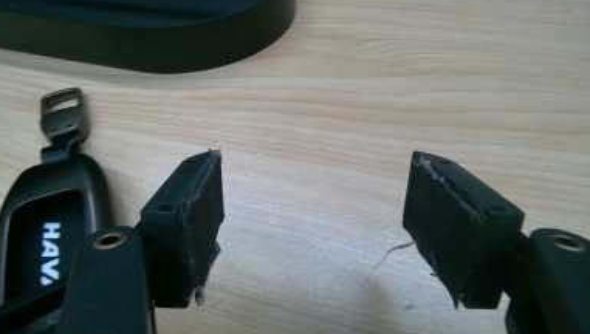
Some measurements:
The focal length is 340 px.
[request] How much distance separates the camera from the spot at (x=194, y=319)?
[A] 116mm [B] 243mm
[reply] A
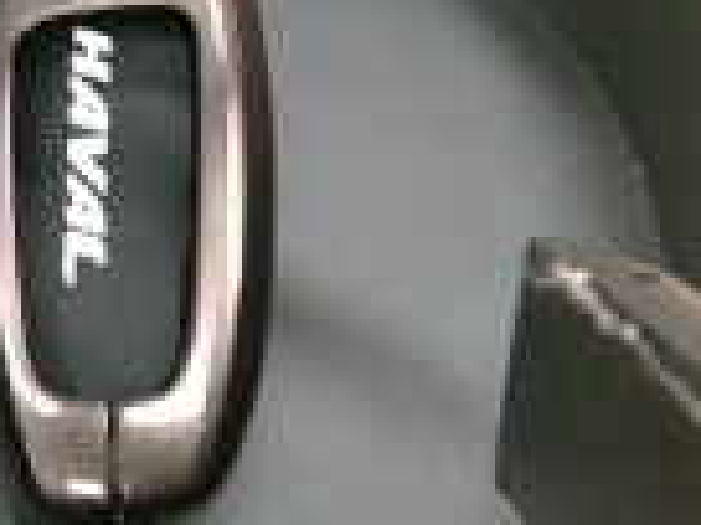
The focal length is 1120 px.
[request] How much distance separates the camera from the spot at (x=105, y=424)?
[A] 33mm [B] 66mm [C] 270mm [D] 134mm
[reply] D
